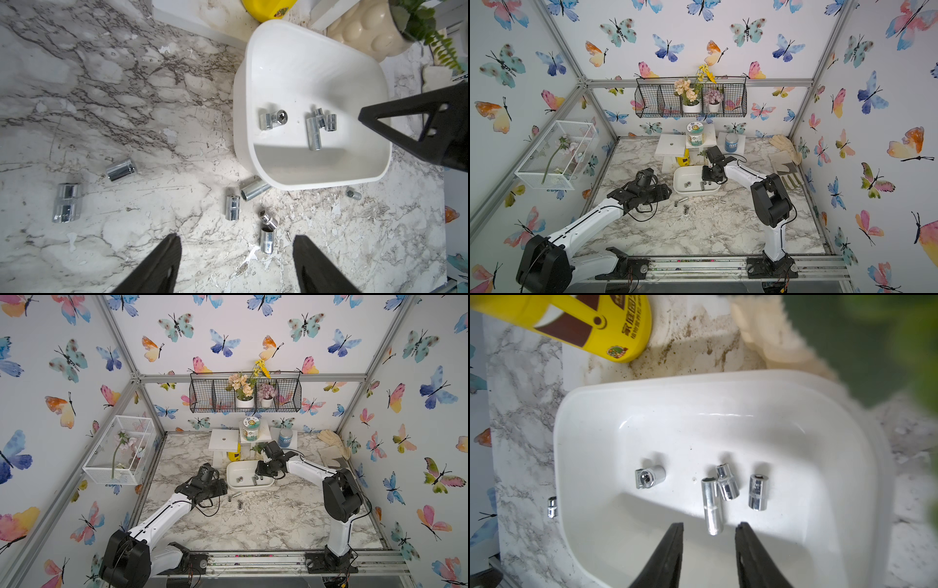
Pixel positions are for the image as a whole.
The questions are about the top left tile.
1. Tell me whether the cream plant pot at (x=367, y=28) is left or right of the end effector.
Right.
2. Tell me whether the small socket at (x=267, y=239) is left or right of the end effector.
Right.
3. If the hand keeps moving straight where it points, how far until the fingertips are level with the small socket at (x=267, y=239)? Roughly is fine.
About 8 centimeters.
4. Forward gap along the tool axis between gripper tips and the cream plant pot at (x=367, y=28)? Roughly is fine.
About 20 centimeters.
